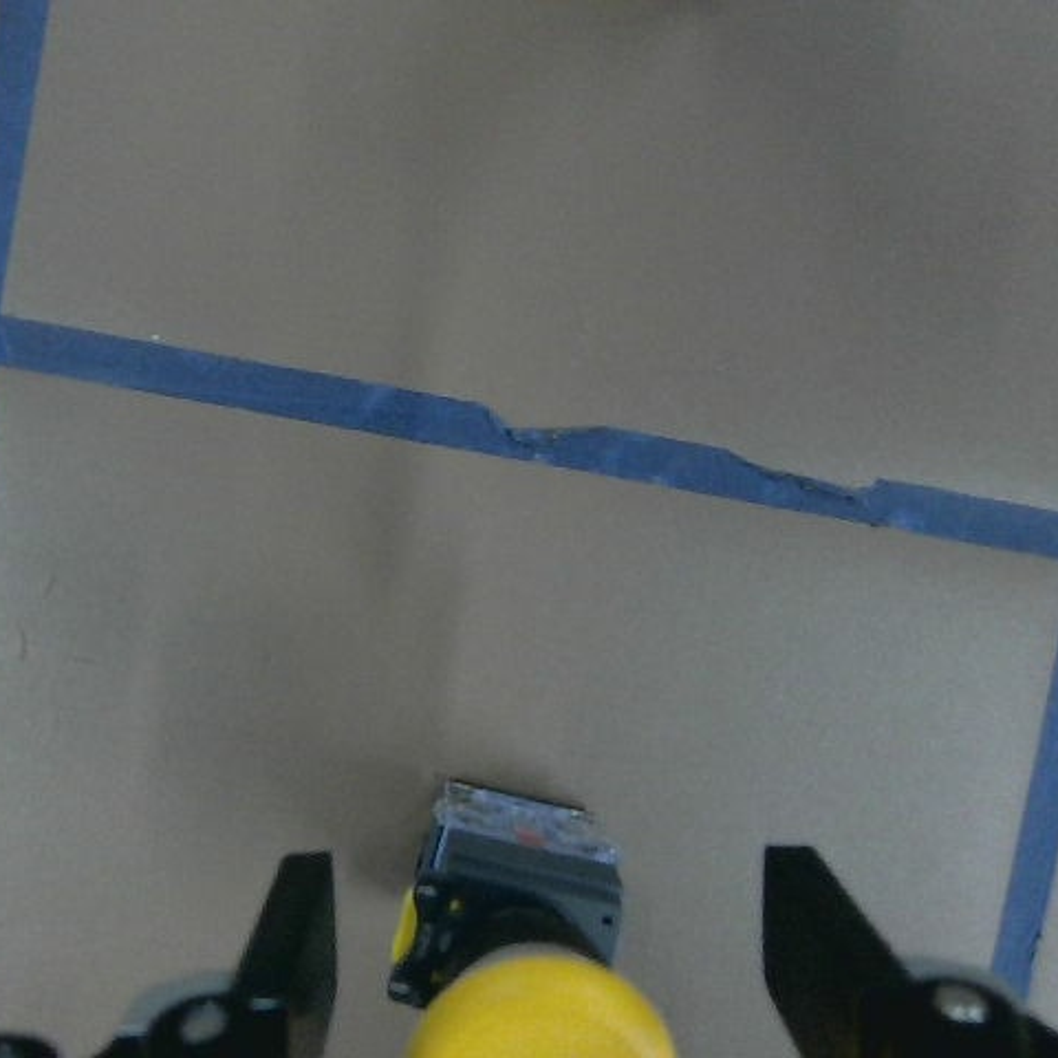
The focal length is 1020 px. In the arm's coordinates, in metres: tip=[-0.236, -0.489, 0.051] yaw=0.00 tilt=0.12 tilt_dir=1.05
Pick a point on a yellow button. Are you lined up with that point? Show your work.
Yellow button: pixel (532, 1003)
Going straight down, the gripper lands at: (533, 866)
Offset right in the image: about -0.005 m
Offset up in the image: about -0.007 m
Image right, in the arm's axes = (cos(yaw), sin(yaw)) = (cos(0.00), sin(0.00)) = (1.000, 0.000)
Image up, in the arm's axes = (-sin(yaw), cos(yaw)) = (0.000, 1.000)
Move = offset right * image right + offset up * image up = -0.005 * (1.000, 0.000) + (-0.007) * (0.000, 1.000) = (-0.005, -0.007) m
New position = tip + move = (-0.236, -0.489) + (-0.005, -0.007) = (-0.241, -0.496) m
Distance to move = sqrt((-0.005)^2 + (-0.007)^2) = 0.009 m
Lined up (within 0.02 m)? 0.009 < 0.02, so yes
